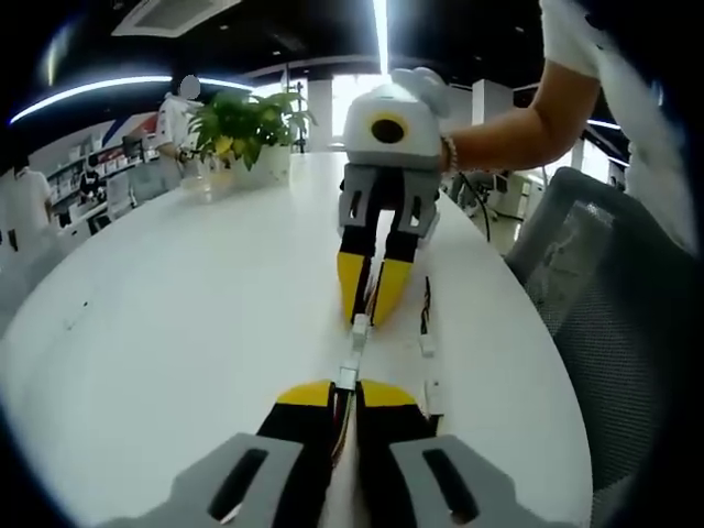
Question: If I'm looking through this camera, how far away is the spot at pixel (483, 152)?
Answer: Its depth is about 21.4 centimeters.

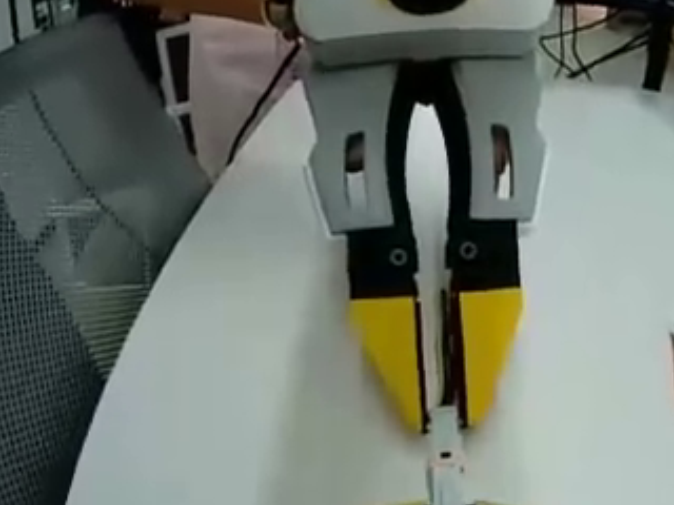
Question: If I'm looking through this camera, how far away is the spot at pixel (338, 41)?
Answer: Its depth is about 12.0 centimeters.

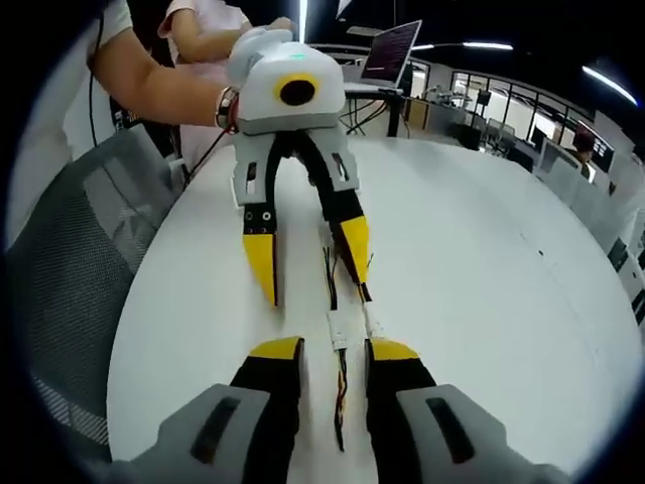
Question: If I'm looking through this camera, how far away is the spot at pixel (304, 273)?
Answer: Its depth is about 19.7 centimeters.

